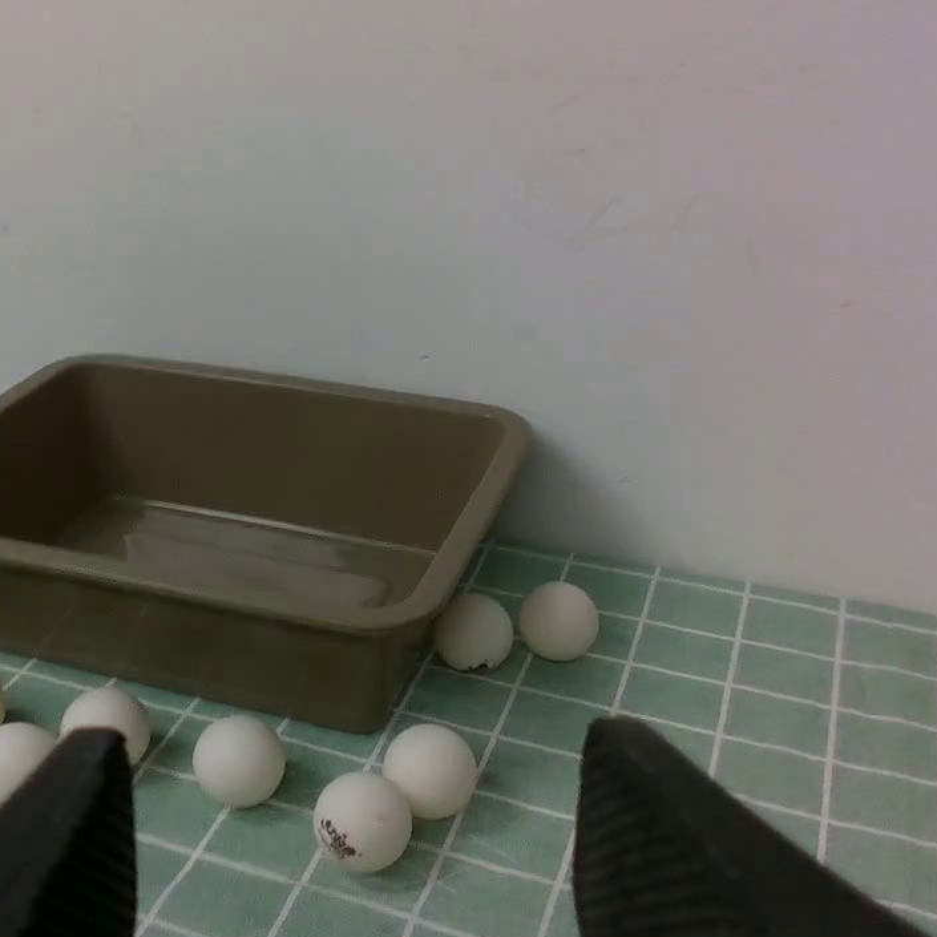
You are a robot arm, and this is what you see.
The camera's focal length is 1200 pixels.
Operator: Tell me the distance from the viewpoint to the logo-marked ball at pixel column 363, row 822. (in mm) Tell me briefly.
Robot: It's roughly 482 millimetres from the lens.
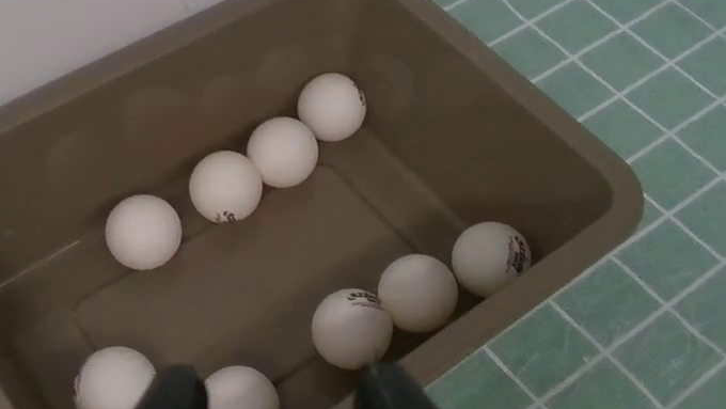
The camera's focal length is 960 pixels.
Operator: Tell me the distance from the viewpoint to the table tennis balls at pixel column 284, row 152. (in mm) Tell me briefly.
Robot: It's roughly 536 millimetres from the lens.
